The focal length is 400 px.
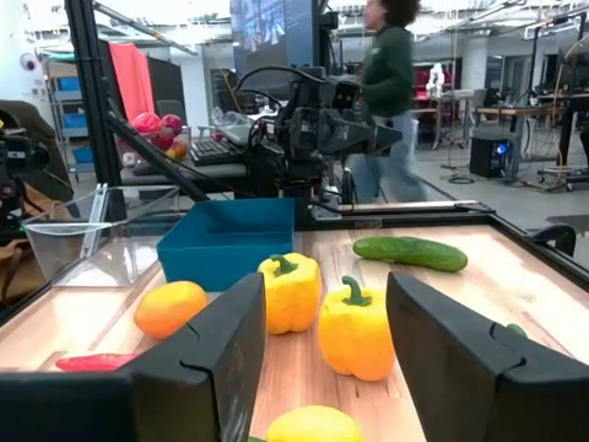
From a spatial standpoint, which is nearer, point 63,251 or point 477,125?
point 63,251

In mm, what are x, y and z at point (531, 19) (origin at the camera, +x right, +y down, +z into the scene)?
(2673, -2276, 4493)

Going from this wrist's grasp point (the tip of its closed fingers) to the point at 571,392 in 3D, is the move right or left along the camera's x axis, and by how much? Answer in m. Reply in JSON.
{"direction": "right", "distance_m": 0.023}

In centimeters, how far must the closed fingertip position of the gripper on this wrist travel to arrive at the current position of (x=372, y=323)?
24.3

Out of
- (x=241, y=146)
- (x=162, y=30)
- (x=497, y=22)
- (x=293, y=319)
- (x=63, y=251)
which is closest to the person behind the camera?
(x=293, y=319)

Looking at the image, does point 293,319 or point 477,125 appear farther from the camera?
point 477,125

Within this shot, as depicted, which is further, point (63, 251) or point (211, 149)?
point (211, 149)

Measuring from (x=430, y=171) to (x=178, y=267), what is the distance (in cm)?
437.8

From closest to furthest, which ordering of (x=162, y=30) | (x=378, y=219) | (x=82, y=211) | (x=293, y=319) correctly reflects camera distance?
(x=293, y=319) → (x=82, y=211) → (x=378, y=219) → (x=162, y=30)

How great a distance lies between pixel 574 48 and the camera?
3899 millimetres

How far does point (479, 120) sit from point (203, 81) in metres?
3.271

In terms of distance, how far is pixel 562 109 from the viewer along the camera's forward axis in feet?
13.281

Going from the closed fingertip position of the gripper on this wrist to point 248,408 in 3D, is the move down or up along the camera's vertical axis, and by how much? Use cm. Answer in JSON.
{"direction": "down", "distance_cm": 2.2}

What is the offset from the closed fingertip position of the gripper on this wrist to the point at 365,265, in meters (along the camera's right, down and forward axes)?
(0.098, 0.049, 0.499)

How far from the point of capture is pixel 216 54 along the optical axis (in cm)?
388.1

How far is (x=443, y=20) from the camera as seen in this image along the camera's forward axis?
15.097 feet

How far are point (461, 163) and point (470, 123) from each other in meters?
0.523

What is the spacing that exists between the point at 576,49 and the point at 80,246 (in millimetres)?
4841

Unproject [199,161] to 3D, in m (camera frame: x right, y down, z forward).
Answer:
(-0.250, -0.156, 1.039)

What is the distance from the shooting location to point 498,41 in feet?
15.174

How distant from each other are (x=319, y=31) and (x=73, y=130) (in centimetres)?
276.6

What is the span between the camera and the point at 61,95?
10.412 feet

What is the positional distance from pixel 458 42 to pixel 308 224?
4.852m

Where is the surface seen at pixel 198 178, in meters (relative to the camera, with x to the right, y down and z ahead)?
(-0.236, -0.103, 0.969)

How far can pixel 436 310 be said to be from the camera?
80mm

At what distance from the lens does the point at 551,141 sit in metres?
4.290

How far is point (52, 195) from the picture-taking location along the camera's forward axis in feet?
4.125
